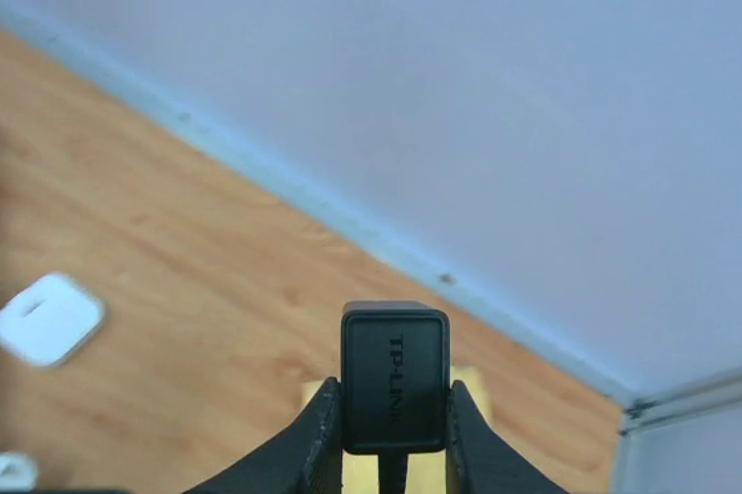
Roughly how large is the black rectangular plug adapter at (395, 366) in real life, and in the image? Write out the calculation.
Real size ~ 3.6 cm
Edge pixels: (395, 302), (395, 453)
Size in the image = 453 - 302 = 151 px
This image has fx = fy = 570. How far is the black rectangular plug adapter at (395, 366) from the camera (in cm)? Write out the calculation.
Distance = focal length * real size / size in the image = 570 * 3.6 / 151 = 13.6 cm
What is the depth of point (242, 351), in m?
0.503
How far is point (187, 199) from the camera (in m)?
0.530
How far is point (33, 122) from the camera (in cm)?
49.2
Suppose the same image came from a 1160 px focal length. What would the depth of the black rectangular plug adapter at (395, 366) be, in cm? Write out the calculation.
Distance = focal length * real size / size in the image = 1160 * 3.6 / 151 = 27.7 cm
